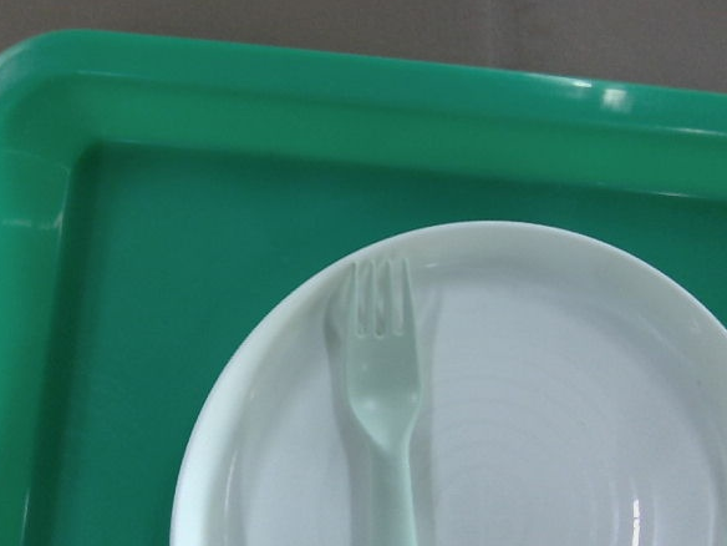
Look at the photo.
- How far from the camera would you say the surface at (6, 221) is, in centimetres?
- Roughly 16.5 centimetres from the viewpoint.
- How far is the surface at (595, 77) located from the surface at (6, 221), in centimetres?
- Approximately 19.8 centimetres.
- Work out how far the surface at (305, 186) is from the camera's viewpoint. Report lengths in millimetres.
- 191 millimetres.
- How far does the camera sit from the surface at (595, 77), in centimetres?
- It's about 20.7 centimetres away.
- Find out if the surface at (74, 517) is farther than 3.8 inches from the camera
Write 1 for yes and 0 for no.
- 1
